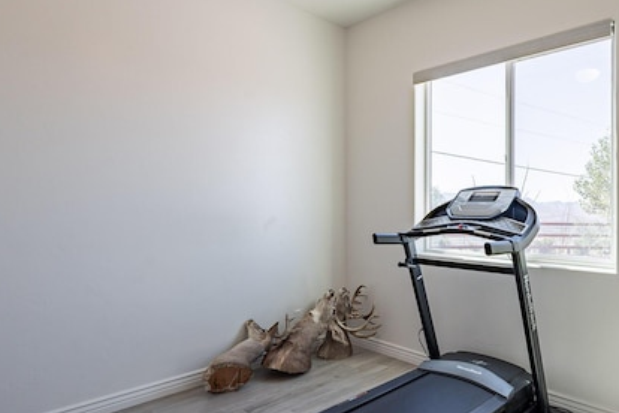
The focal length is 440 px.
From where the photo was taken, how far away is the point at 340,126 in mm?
4123

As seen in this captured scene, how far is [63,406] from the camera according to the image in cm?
278

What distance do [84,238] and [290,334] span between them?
1.56m

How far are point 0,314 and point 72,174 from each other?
2.75ft

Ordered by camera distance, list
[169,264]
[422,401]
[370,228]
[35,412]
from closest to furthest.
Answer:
1. [422,401]
2. [35,412]
3. [169,264]
4. [370,228]

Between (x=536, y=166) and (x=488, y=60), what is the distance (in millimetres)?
817

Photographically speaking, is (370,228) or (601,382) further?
(370,228)

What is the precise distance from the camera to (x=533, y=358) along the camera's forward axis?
90.2 inches

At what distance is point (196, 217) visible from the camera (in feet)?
10.8

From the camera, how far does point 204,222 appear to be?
10.9 feet

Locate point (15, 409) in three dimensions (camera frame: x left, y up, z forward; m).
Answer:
(1.56, -1.10, 2.64)

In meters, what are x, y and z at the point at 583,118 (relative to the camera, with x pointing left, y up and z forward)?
(-1.71, 0.55, 2.50)

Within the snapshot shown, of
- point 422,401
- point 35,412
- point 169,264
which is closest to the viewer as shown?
point 422,401

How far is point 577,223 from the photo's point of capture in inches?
99.4

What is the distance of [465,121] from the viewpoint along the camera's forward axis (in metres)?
3.24

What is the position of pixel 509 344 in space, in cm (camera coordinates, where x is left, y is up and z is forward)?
(-134, -93, 275)

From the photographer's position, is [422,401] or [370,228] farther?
[370,228]

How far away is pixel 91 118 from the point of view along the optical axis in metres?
2.89

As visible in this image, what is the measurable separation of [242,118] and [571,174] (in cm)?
241

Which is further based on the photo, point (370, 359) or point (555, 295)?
point (370, 359)

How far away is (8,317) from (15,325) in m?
0.06

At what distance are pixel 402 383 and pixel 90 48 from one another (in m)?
2.75

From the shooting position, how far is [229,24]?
11.3 feet
